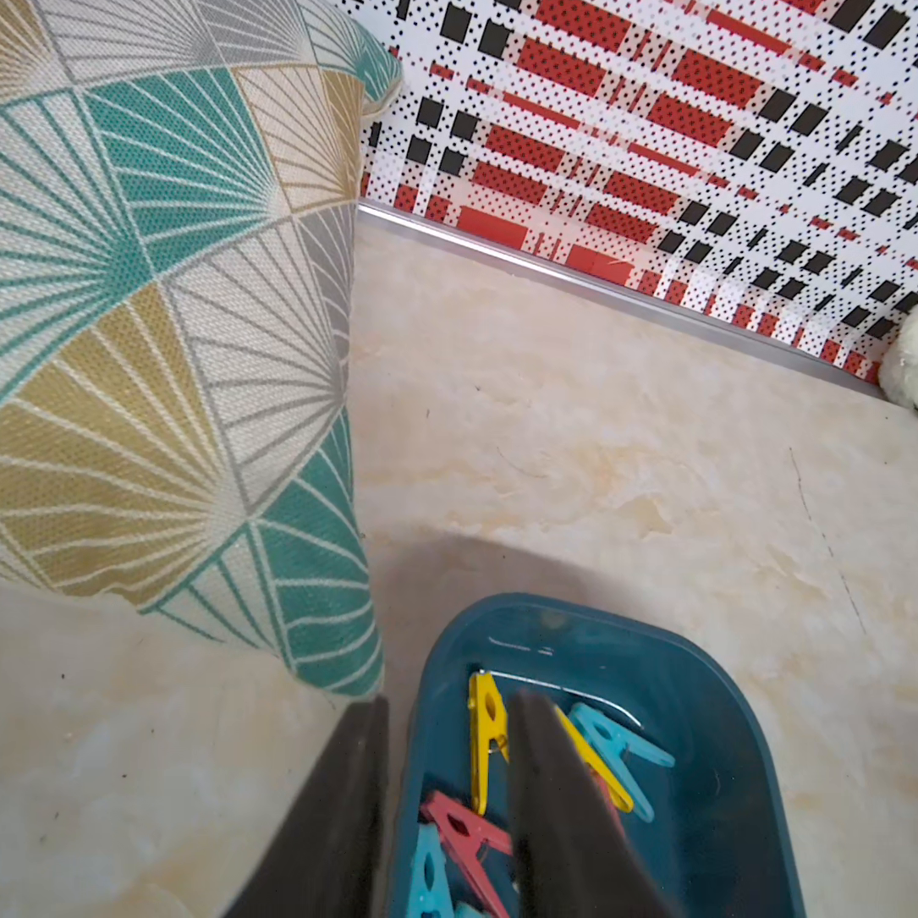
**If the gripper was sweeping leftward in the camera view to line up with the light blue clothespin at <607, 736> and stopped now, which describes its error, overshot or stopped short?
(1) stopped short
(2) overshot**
2

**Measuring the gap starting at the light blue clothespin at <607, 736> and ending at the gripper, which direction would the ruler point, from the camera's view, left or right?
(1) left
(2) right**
1

